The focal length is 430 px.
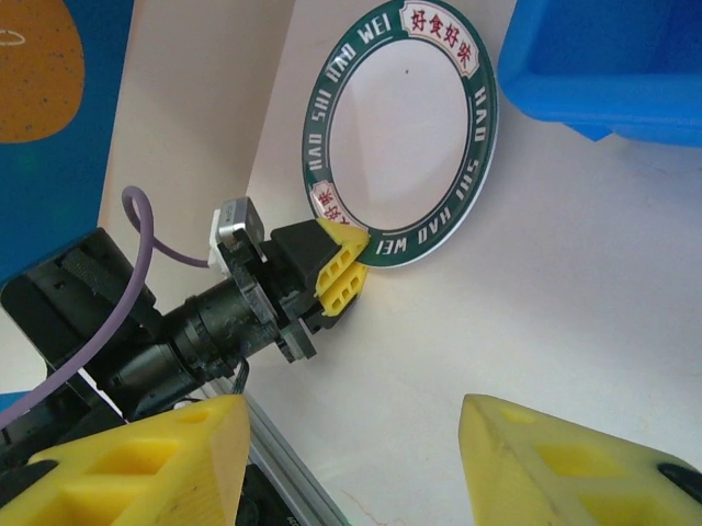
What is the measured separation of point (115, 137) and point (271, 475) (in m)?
0.372

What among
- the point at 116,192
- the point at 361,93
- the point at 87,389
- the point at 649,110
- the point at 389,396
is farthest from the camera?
the point at 116,192

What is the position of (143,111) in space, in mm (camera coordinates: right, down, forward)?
(-215, -159, 448)

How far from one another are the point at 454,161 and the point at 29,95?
1.263ft

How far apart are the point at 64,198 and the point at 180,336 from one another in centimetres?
26.0

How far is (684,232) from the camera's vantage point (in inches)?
7.41

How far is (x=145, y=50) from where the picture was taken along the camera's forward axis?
43.0 cm

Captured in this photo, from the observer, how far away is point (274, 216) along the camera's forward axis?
0.435 metres

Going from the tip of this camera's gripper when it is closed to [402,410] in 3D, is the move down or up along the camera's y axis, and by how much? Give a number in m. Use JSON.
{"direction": "down", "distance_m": 0.069}

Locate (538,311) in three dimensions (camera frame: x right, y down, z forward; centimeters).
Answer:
(10.3, 2.7, 23.4)

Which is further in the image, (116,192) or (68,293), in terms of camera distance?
(116,192)

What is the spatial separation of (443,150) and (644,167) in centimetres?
11.6

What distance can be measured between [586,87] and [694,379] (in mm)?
139

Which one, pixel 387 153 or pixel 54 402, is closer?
pixel 54 402

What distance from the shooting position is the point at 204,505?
0.226 feet

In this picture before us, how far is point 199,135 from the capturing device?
49.1 centimetres

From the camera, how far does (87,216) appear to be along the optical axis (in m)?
0.450

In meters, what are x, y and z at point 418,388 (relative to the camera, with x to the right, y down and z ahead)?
(0.047, 0.085, 0.290)

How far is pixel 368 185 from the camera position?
0.334 metres

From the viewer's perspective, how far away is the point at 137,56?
0.428 m

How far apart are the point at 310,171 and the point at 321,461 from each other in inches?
9.63

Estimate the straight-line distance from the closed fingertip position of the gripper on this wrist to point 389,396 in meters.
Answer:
0.224

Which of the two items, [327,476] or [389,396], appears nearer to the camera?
[389,396]

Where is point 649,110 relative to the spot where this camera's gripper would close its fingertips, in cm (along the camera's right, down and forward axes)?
(8.3, -7.6, 2.5)

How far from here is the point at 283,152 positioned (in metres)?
0.431

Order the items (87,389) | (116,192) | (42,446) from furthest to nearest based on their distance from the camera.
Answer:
(116,192) → (87,389) → (42,446)

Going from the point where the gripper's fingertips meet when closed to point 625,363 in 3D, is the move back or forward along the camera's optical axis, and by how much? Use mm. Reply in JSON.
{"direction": "forward", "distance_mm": 108}
